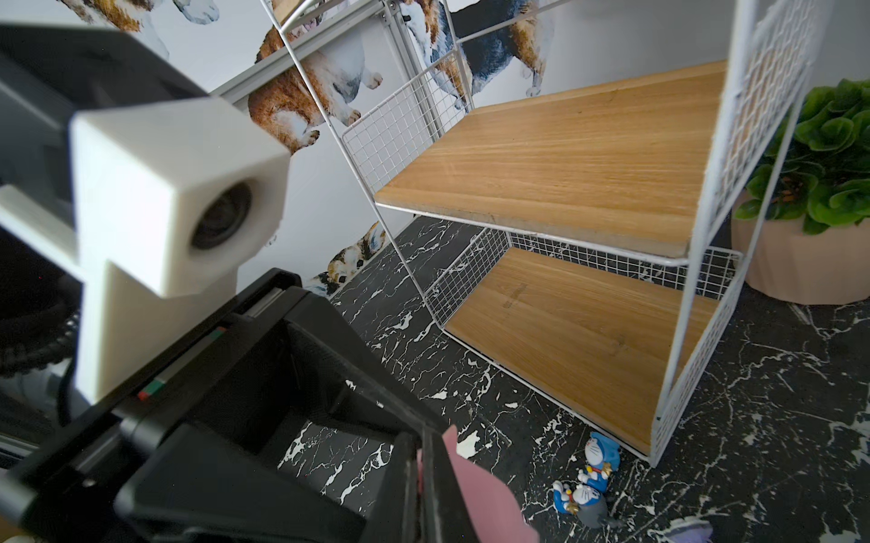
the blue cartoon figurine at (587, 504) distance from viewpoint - 26.8 centimeters
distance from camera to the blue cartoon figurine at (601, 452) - 28.5 centimeters
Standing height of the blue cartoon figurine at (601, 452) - 2.9 centimeters
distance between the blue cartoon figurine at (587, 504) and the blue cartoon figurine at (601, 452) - 4.4 centimeters
